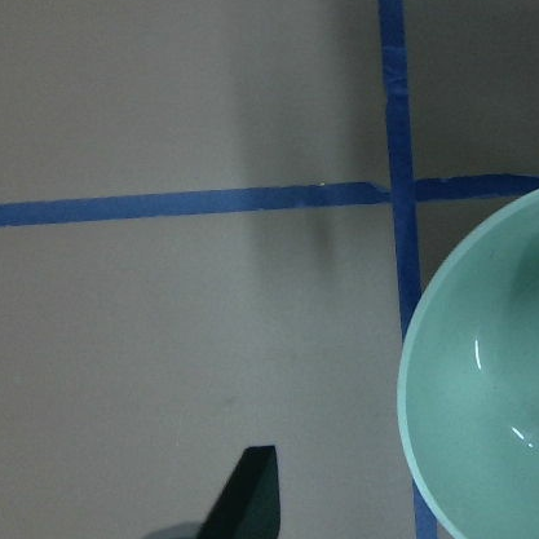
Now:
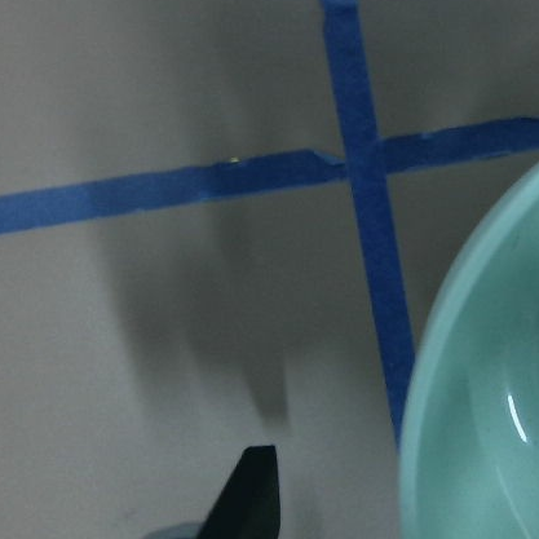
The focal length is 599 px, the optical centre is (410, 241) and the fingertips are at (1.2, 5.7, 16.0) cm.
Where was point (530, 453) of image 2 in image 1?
[489, 391]
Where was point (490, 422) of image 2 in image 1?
[464, 367]
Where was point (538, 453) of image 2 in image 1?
[495, 393]
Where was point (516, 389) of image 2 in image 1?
[485, 350]
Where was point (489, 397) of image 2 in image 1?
[466, 351]
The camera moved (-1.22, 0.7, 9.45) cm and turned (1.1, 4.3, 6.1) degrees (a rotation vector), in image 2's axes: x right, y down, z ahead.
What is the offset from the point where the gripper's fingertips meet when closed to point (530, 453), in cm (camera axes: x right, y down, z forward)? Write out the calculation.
Match in image 1: (489, 391)
Lens distortion: small
Without the rotation = (489, 391) rotated by (-1.1, -4.3, -6.1) degrees = (460, 395)
Disparity in x = 460 − 530 = -70 px
Pixels from centre = 460 − 410 = 50 px
Depth = (focal length × move right − pixels from centre × move ahead) ÷ disparity = (599 × (-1.22) − 50 × 9.45) ÷ (-70) = (-730.78 − 472.5) ÷ (-70) = -1203.28 ÷ (-70) = 17.2 cm
Right of the camera = (x − centre x) × depth ÷ focal length = (530 − 410) × 17.2 ÷ 599 = 3.4 cm
Down from the camera = (y − centre y) × depth ÷ focal length = (453 − 241) × 17.2 ÷ 599 = 6.1 cm
From the fingertips = (right, down, depth) − fingertips = (3.4, 6.1, 17.2) − (1.2, 5.7, 16.0) = (2.2, 0.4, 1.2) cm
If I closed now, would that point be between the fingertips? maybe
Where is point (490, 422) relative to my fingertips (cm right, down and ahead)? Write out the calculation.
Match in image 1: (464, 367)
Lens distortion: small
Without the rotation = (464, 367) rotated by (-1.1, -4.3, -6.1) degrees = (433, 374)
Disparity in x = 433 − 490 = -57 px
Pixels from centre = 433 − 410 = 23 px
Depth = (focal length × move right − pixels from centre × move ahead) ÷ disparity = (599 × (-1.22) − 23 × 9.45) ÷ (-57) = (-730.78 − 217.35) ÷ (-57) = -948.13 ÷ (-57) = 16.6 cm
Right of the camera = (x − centre x) × depth ÷ focal length = (490 − 410) × 16.6 ÷ 599 = 2.2 cm
Down from the camera = (y − centre y) × depth ÷ focal length = (422 − 241) × 16.6 ÷ 599 = 5.0 cm
From the fingertips = (right, down, depth) − fingertips = (2.2, 5.0, 16.6) − (1.2, 5.7, 16.0) = (1.0, -0.7, 0.6) cm
If I closed now, would that point be between the fingertips? maybe
